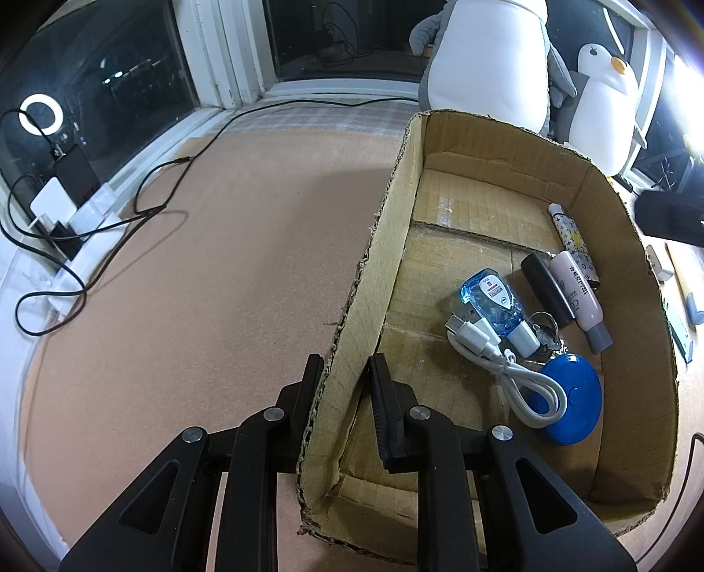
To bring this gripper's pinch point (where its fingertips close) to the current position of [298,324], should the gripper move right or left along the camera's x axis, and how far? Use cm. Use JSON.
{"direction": "left", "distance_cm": 2.7}

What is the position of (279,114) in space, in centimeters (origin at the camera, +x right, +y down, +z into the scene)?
(-10.4, -27.8, 34.5)

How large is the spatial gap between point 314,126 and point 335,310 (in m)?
0.271

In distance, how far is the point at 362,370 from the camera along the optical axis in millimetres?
112

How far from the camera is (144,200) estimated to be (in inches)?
9.76

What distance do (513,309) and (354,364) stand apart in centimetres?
9.3

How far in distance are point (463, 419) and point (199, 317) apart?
167 millimetres

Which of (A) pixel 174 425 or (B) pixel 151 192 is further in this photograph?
(B) pixel 151 192

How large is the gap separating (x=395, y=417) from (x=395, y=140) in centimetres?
28.2

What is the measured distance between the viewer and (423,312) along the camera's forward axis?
14.6 cm

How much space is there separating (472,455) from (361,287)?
0.066m

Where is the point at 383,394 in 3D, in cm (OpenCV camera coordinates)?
(1.3, 3.5, 8.9)

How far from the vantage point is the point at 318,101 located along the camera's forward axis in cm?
35.8

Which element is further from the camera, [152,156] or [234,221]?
[152,156]

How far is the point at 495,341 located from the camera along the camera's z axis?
11.7 centimetres

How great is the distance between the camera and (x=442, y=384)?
0.123 metres

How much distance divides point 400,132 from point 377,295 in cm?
26.1

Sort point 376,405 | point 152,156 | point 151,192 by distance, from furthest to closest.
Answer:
point 152,156, point 151,192, point 376,405

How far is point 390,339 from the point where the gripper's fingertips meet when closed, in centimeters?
2.6

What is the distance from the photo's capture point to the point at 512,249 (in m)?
0.165

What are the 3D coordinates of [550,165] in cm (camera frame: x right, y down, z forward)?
(18.0, -11.3, 16.8)

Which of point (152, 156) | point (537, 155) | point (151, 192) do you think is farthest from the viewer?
point (152, 156)

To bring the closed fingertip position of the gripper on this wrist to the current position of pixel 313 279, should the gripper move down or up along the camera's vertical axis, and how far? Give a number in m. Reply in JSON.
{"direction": "up", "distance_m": 0.043}

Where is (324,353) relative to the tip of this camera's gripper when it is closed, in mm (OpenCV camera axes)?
(-12, -2, 12)

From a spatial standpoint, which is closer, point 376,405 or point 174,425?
point 376,405

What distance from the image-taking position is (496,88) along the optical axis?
0.199 m

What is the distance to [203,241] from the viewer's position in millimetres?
196
